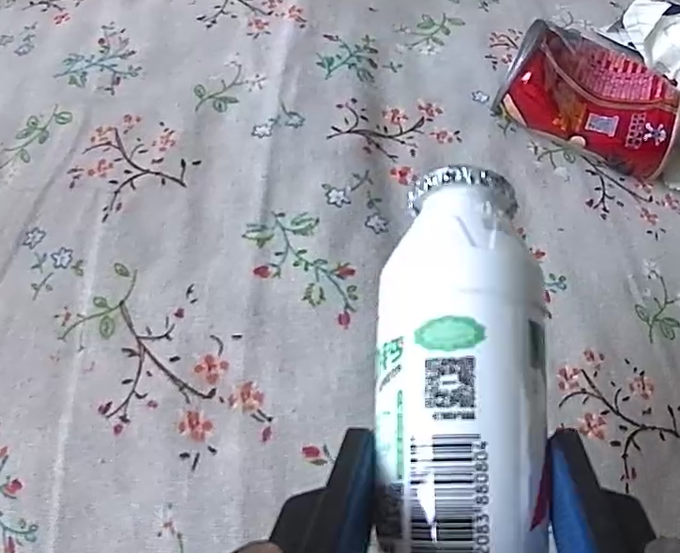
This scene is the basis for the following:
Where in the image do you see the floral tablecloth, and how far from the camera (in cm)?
(107, 239), 20.6 cm

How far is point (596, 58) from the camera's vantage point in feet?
0.804

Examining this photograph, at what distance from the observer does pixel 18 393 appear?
0.173m

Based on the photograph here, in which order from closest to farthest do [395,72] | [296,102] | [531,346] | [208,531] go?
[531,346] < [208,531] < [296,102] < [395,72]

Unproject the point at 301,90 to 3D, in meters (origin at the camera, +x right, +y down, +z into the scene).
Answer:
(-0.020, -0.083, 0.252)

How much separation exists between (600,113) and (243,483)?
21.2 centimetres

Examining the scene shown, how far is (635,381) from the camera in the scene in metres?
0.197

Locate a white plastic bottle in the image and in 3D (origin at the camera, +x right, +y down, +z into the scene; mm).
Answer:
[459, 427], at (21, 28, 101)

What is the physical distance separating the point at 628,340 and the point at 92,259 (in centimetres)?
20.8

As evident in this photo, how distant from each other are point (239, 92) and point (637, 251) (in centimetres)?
19.1

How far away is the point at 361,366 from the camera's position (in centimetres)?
18.9

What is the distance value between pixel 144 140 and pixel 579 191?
193mm

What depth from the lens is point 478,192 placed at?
119 mm

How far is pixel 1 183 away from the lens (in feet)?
0.708

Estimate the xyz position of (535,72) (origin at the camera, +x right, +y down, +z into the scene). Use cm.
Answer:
(8.1, -8.9, 22.9)

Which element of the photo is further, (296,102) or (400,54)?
(400,54)

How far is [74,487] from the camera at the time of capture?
0.160m

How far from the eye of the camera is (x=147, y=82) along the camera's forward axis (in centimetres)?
24.8

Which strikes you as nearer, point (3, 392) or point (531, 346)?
point (531, 346)
